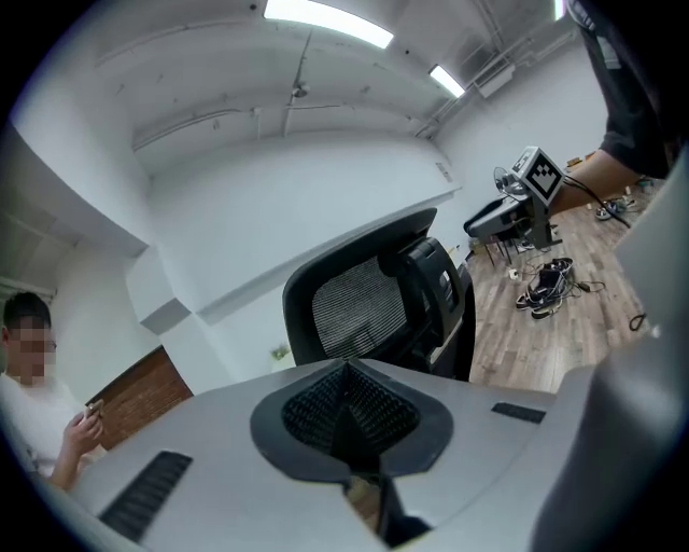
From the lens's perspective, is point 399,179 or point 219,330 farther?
point 399,179

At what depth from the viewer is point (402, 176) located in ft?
8.025

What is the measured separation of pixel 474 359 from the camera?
40.99 inches

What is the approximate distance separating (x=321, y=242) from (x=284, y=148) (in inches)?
55.01

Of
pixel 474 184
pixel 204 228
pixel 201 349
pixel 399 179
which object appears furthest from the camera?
pixel 474 184

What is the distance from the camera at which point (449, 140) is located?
3044 mm

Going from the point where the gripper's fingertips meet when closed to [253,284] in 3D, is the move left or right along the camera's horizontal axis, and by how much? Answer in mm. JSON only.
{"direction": "left", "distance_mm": 872}

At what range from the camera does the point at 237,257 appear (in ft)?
4.269

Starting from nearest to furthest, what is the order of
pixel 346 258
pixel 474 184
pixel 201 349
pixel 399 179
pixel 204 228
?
1. pixel 346 258
2. pixel 201 349
3. pixel 204 228
4. pixel 399 179
5. pixel 474 184

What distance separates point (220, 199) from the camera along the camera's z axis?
130.8cm

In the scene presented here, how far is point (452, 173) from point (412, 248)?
5029 millimetres

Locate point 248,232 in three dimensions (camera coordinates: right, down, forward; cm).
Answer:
(-91.4, -41.8, 137.6)

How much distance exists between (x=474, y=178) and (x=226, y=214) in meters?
4.992

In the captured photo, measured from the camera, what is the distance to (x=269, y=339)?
1407mm

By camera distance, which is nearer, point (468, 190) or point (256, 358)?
point (256, 358)

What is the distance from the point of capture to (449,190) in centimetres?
305.9

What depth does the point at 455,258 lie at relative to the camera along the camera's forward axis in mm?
2768

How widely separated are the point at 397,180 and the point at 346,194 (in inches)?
43.80

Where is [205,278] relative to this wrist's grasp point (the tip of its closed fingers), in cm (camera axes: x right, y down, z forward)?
(-122.3, -3.4, 104.8)

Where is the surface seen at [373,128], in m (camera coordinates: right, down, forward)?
(0.534, -2.811, 2.440)

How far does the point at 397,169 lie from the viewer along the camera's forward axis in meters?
2.437

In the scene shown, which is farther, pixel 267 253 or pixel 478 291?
pixel 478 291

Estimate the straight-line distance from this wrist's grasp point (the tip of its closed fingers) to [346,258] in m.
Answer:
0.096

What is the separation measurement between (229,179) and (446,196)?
13.063 ft

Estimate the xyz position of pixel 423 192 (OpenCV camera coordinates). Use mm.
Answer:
(1428, -1529, 2594)

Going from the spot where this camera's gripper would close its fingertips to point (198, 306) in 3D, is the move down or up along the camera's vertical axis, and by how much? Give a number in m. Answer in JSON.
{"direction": "down", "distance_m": 0.205}

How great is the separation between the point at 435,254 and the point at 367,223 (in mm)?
1854
